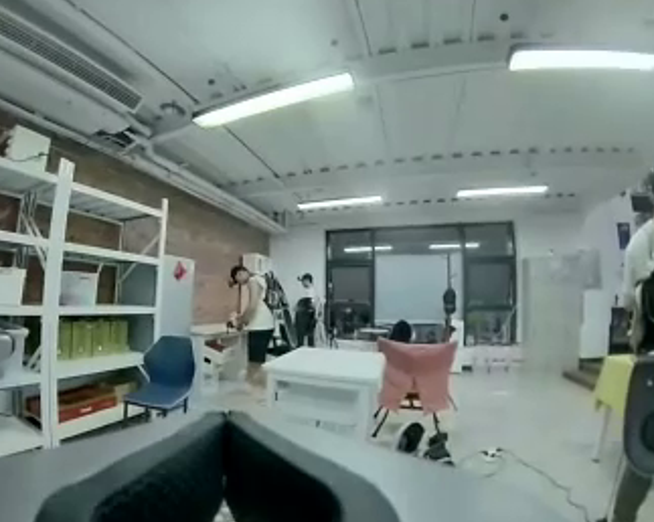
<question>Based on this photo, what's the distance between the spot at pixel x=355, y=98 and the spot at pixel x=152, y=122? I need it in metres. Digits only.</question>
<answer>1.94</answer>
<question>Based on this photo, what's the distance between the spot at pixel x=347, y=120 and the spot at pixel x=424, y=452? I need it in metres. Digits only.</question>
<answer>2.78</answer>
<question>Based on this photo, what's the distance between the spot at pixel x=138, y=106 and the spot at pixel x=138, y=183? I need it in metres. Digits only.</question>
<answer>1.15</answer>
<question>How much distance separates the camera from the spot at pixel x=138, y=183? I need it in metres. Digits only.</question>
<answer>2.78</answer>
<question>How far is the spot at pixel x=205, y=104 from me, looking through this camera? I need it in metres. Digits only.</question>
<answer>2.38</answer>
